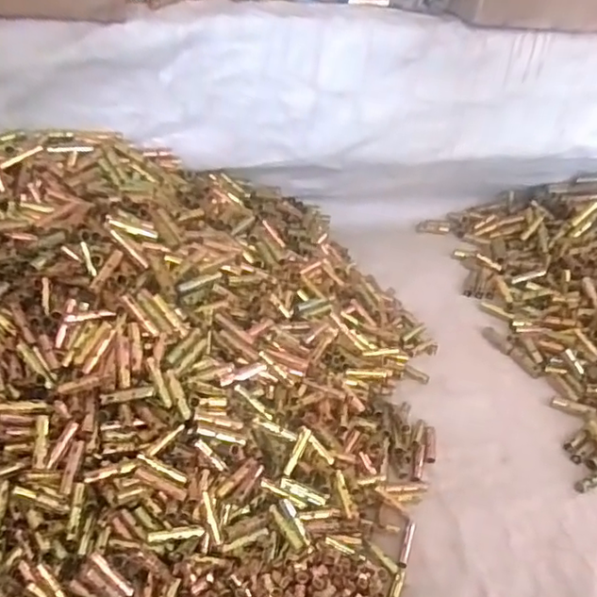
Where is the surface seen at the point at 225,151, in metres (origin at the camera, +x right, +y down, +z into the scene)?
(-0.075, -0.146, 0.627)

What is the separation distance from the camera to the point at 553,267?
2.371ft

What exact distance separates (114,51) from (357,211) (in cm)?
49.3

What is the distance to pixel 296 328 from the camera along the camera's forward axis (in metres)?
0.527

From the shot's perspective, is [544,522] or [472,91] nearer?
[544,522]

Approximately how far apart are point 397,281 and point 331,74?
0.816 ft

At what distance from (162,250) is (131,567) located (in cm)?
25.4

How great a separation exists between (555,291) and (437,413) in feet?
0.790

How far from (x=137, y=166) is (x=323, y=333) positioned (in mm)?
232

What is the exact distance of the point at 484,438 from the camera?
0.547 meters

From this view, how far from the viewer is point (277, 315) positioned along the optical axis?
53.2cm

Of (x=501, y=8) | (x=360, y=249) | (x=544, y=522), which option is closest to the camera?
(x=544, y=522)

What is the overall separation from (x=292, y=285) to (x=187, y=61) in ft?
0.733

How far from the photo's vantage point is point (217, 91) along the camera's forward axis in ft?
1.950

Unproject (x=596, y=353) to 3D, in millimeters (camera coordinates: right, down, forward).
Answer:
(315, 61, 623)

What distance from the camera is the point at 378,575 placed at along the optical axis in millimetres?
413

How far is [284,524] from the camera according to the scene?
412 mm

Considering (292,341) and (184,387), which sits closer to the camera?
(184,387)

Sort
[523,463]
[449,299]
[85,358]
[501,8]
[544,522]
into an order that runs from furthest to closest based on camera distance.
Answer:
[449,299] > [501,8] > [523,463] > [544,522] > [85,358]

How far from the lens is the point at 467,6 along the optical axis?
0.608 metres

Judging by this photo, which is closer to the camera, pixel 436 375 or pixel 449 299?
pixel 436 375

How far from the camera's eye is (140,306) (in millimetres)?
456

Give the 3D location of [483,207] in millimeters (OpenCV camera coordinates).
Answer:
(255, -121, 845)
